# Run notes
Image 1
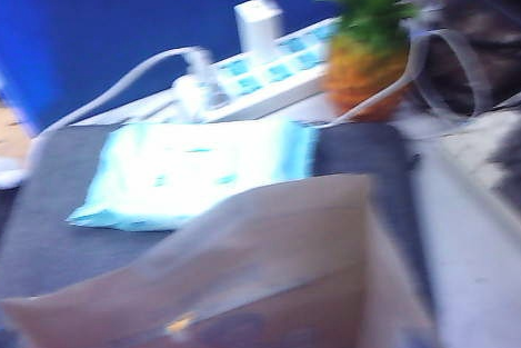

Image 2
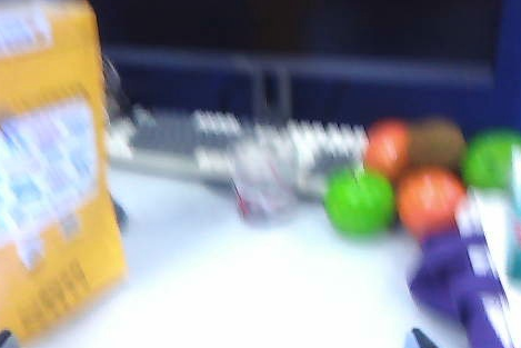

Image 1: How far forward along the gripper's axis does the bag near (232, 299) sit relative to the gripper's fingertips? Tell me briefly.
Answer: Close to 4.0 inches.
